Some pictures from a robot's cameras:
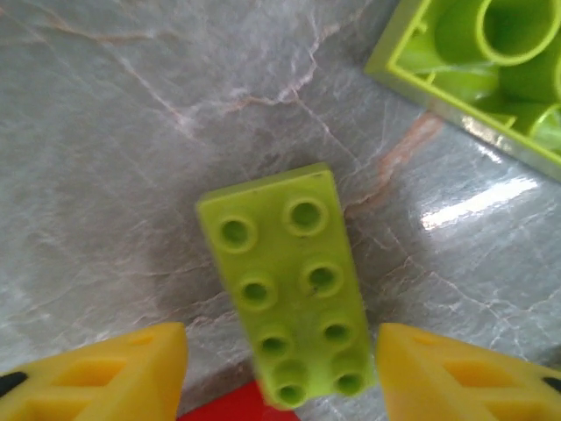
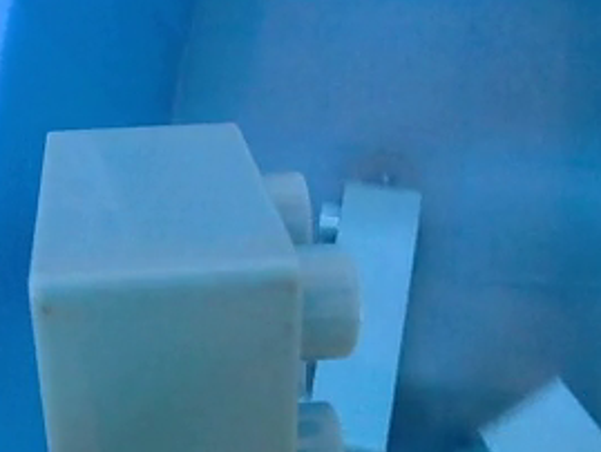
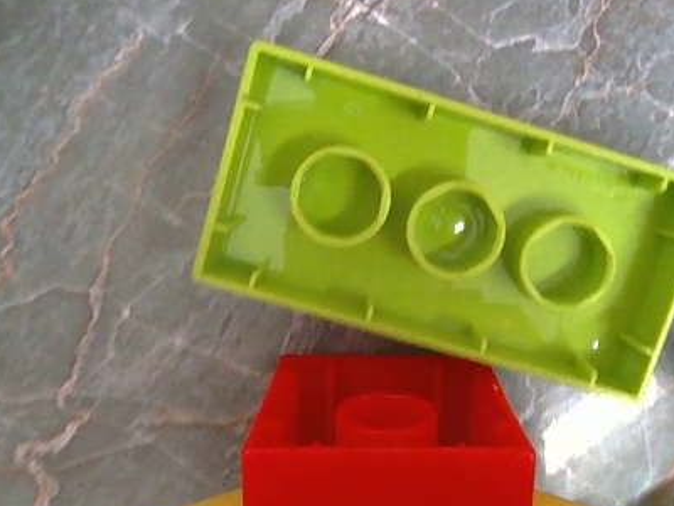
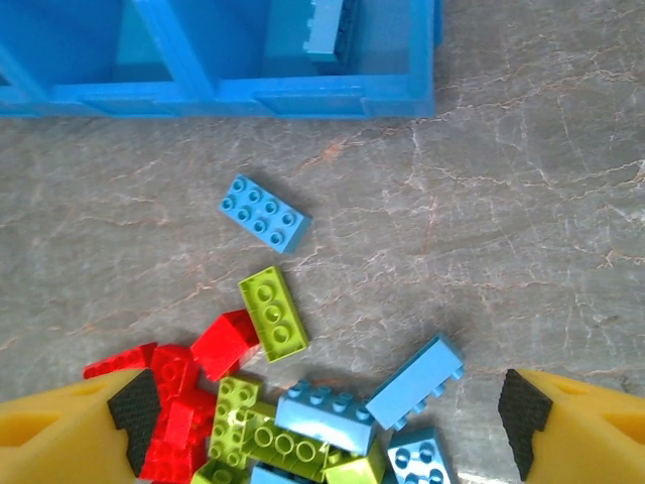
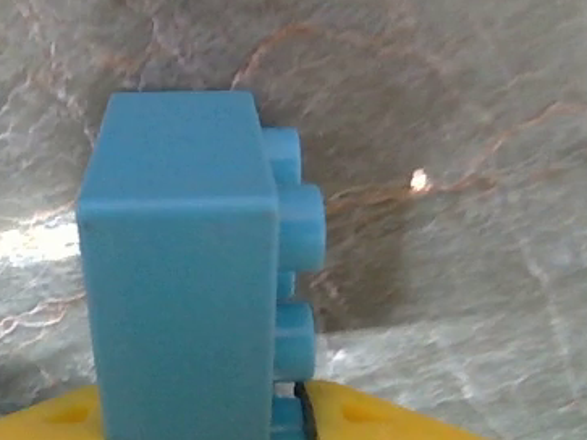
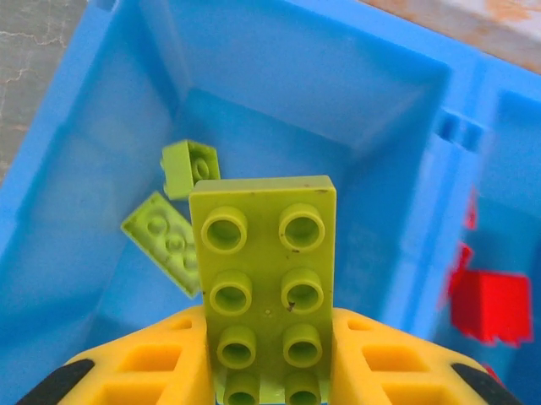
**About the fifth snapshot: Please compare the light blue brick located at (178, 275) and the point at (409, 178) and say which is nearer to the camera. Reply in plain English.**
The light blue brick located at (178, 275) sits closer.

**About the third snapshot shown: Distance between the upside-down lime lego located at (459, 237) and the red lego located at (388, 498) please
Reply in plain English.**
I get 4 centimetres.

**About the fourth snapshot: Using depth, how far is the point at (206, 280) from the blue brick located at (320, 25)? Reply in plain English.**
The distance is about 21 centimetres.

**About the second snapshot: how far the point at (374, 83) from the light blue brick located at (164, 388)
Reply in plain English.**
My estimate is 20 centimetres.

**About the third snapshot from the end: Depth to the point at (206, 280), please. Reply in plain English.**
Close to 32 centimetres.

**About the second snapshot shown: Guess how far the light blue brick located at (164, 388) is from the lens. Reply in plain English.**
Roughly 6 centimetres.

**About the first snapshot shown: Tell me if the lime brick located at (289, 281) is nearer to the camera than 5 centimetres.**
Nope.

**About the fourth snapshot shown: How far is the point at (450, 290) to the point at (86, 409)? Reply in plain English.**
It's about 23 centimetres.

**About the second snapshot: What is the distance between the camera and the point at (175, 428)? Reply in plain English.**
Maybe 6 centimetres.

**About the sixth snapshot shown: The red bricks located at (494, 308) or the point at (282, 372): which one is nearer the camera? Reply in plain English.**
Should be the point at (282, 372).

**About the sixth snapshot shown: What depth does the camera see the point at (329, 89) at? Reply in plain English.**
Roughly 18 centimetres from the viewpoint.

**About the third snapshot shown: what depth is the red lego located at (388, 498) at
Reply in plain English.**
Maybe 7 centimetres.

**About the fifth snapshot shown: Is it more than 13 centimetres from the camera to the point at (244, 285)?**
Nope.

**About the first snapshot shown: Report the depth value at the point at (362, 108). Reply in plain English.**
Approximately 8 centimetres.

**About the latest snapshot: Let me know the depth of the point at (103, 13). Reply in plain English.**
Somewhere near 13 centimetres.

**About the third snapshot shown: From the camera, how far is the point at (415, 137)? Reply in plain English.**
9 centimetres, roughly.

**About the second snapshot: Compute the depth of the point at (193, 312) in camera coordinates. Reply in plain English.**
Somewhere near 6 centimetres.

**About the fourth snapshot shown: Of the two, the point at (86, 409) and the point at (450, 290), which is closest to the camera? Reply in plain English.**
The point at (86, 409), I think.

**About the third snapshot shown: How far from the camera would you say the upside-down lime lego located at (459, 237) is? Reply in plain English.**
Its depth is about 9 centimetres.

